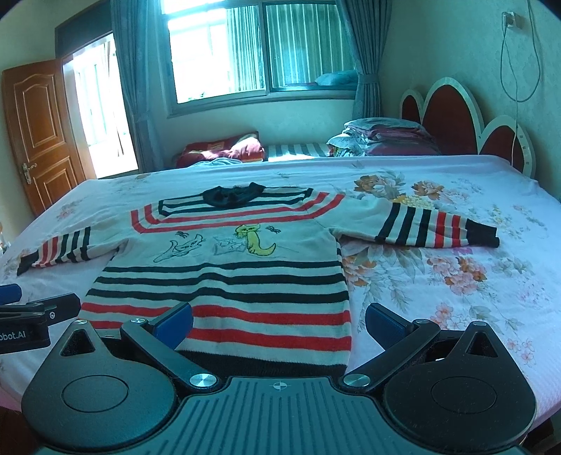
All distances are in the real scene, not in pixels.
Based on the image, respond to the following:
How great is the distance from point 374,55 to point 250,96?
109.5 cm

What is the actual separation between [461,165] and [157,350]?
972 mm

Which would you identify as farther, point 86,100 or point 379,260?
point 86,100

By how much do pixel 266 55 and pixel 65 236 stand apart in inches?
79.07

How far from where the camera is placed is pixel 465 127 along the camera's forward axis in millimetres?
1129

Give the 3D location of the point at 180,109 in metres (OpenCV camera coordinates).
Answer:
(-0.871, -1.152, 1.946)

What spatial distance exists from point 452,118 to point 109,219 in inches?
70.16

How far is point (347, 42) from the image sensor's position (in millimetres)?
1765

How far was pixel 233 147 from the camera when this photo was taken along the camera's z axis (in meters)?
1.789

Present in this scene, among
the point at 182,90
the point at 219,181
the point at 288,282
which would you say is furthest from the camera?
the point at 182,90

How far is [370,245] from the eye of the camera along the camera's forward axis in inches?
17.68

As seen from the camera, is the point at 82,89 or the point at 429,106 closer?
the point at 429,106

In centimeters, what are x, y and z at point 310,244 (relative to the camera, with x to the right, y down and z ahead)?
(5.2, 0.4, 45.3)

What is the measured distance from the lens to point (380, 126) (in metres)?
1.251

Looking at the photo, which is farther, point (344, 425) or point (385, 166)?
point (385, 166)

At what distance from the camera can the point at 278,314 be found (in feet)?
1.093

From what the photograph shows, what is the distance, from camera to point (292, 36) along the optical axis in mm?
1710

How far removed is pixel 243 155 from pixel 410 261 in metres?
1.490

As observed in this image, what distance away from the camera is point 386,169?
2.402ft

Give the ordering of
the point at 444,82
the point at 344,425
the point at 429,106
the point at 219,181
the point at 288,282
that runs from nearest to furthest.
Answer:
the point at 344,425 → the point at 288,282 → the point at 219,181 → the point at 444,82 → the point at 429,106

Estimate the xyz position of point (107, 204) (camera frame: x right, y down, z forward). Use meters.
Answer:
(-0.538, -0.117, 0.683)

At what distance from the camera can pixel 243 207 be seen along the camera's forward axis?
0.596 metres

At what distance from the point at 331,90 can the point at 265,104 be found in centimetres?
57.8
